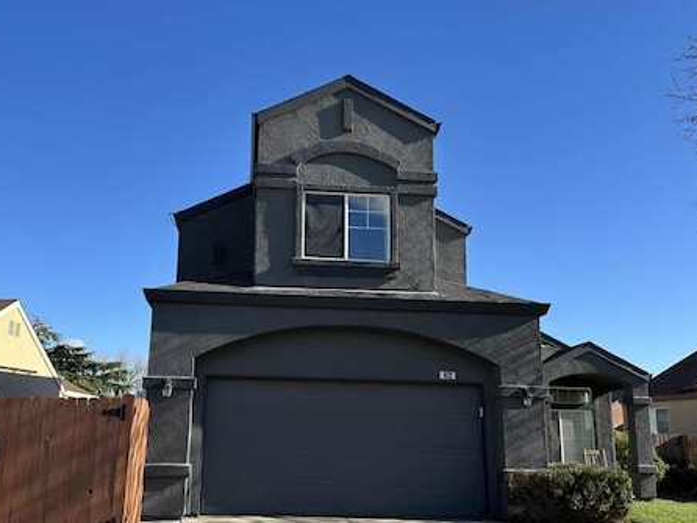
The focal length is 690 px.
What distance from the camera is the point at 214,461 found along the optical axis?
11651 mm

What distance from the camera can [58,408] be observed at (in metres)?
9.39

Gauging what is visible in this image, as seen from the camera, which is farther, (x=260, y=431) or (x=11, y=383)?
(x=11, y=383)

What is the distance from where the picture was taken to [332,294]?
40.7 ft

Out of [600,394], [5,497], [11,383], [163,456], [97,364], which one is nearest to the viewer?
[5,497]

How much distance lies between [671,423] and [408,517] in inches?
725

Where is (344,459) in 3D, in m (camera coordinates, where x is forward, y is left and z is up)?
(11.96, 0.07, -3.50)

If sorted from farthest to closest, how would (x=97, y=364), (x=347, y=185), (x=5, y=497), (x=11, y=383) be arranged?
(x=97, y=364), (x=11, y=383), (x=347, y=185), (x=5, y=497)

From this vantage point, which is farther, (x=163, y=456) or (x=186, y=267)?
(x=186, y=267)

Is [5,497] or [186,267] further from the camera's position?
[186,267]

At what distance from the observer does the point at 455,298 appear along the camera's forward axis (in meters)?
12.8

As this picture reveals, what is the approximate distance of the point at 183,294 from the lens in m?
11.9

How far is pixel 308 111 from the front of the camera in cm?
1381

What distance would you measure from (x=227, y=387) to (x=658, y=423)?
70.2ft

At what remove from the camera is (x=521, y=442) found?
39.8ft

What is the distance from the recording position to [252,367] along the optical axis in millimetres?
12147

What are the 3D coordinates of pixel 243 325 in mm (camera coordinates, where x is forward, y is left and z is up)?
(12015, 1868, -1133)

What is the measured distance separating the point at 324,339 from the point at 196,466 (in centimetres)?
315

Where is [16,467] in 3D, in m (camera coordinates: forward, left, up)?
(9.05, 4.56, -2.83)

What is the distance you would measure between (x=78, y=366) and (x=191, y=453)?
3350 cm

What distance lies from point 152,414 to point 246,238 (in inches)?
170

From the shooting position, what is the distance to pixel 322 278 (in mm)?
12815

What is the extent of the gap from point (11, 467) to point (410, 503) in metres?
6.55
